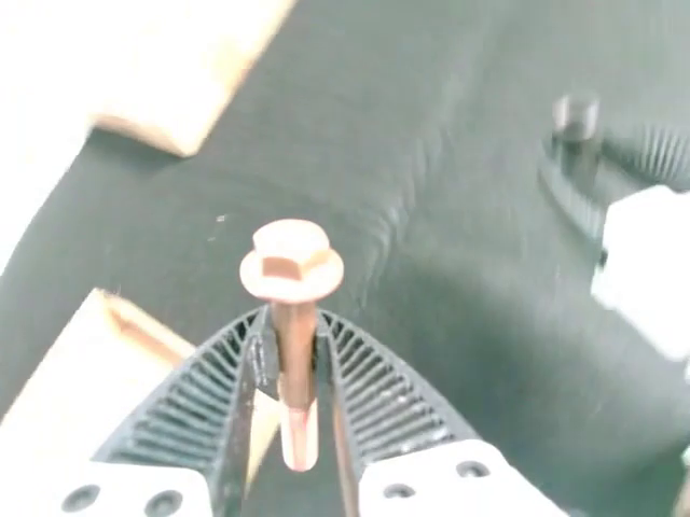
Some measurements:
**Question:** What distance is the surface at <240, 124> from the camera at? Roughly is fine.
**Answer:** approximately 444 millimeters

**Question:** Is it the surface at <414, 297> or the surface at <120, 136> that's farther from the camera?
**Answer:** the surface at <120, 136>

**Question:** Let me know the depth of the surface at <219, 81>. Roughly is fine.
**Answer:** approximately 450 millimeters

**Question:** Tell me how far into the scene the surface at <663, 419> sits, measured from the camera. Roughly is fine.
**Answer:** approximately 285 millimeters

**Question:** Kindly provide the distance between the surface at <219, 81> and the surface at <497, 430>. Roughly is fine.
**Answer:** approximately 367 millimeters

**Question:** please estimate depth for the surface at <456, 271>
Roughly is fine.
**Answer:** approximately 345 millimeters

